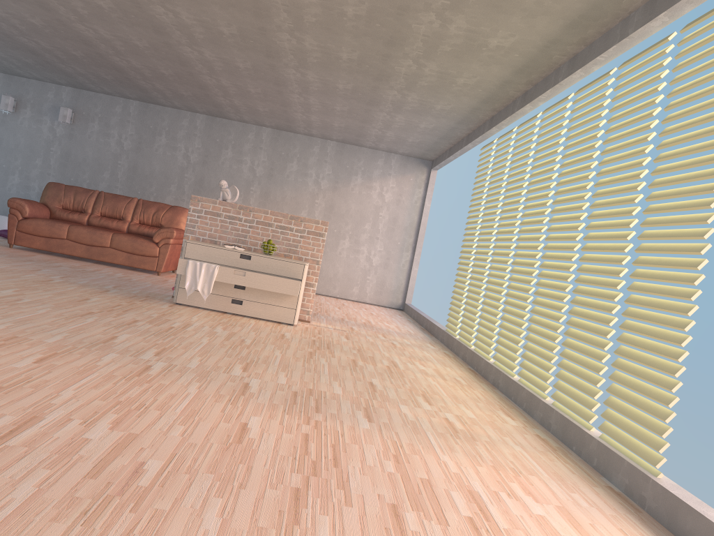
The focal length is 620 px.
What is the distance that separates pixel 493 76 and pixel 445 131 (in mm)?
2447

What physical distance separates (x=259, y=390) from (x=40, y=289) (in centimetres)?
287

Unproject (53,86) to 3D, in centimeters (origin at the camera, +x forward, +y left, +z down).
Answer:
(963, 473, -282)

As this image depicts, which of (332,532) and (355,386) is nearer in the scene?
(332,532)

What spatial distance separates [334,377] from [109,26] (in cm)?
420

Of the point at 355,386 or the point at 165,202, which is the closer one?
the point at 355,386

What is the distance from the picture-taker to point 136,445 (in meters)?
2.18

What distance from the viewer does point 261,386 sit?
337cm

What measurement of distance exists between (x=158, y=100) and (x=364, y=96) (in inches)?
162

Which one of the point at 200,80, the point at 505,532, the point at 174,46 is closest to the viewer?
the point at 505,532

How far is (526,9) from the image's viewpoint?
3788 millimetres

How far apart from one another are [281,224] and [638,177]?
3.82 meters

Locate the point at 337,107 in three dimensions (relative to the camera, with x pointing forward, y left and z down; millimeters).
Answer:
(7444, 239, -1935)

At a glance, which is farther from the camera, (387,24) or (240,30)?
(240,30)

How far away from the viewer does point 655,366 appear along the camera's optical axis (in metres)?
2.71

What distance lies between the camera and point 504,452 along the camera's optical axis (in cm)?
300

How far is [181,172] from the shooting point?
9799 mm

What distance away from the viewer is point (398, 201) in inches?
394

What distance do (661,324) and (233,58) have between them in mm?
4921

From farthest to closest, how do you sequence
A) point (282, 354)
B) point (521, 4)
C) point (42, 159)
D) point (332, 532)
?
1. point (42, 159)
2. point (282, 354)
3. point (521, 4)
4. point (332, 532)

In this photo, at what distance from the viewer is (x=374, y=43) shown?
4938 millimetres

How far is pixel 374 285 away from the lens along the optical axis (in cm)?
1005

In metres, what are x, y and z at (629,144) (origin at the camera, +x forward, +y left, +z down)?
(3.35, -1.47, -0.67)
